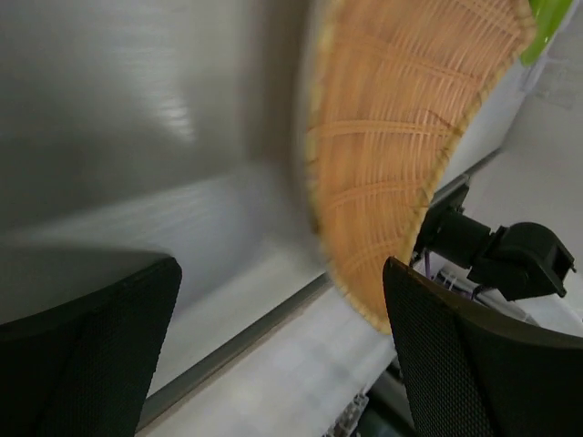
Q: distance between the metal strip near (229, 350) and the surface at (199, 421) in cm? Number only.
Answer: 5.0
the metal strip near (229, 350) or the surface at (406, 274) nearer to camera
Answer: surface at (406, 274)
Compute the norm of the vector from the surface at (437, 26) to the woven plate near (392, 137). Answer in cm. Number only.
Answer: 6.1
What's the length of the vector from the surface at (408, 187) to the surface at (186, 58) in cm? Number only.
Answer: 17.8
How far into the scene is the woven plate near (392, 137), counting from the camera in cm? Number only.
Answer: 21.4
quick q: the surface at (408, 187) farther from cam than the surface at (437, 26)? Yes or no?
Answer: Yes.
